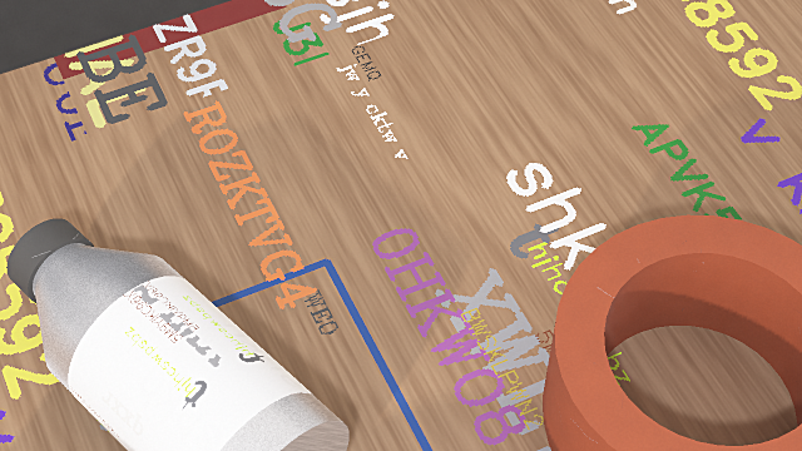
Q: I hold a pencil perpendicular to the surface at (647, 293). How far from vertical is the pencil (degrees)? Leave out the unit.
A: 90
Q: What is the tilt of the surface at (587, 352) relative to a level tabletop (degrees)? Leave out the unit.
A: 0
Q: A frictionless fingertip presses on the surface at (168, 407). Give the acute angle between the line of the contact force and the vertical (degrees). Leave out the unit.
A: 32
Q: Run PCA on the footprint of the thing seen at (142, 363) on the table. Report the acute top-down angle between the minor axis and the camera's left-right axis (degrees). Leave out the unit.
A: 45
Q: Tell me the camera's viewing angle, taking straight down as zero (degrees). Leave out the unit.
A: 36
